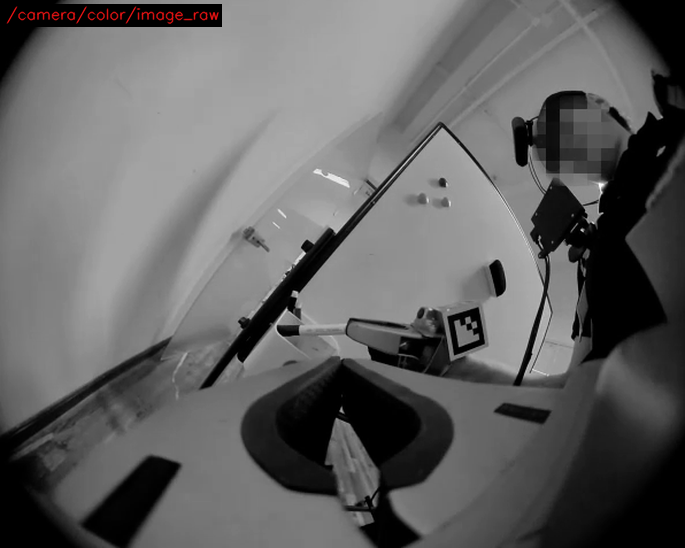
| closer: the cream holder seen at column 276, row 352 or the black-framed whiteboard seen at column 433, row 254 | cream holder |
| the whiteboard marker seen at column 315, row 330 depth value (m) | 0.23 |
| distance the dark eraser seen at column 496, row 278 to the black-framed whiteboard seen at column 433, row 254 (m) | 0.25 |
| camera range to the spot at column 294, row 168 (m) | 0.91 |
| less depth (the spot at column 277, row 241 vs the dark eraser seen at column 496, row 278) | dark eraser seen at column 496, row 278 |
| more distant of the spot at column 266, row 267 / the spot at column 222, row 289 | spot at column 266, row 267 |
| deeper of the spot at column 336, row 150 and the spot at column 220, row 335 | spot at column 220, row 335 |
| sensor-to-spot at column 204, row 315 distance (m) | 0.97 |
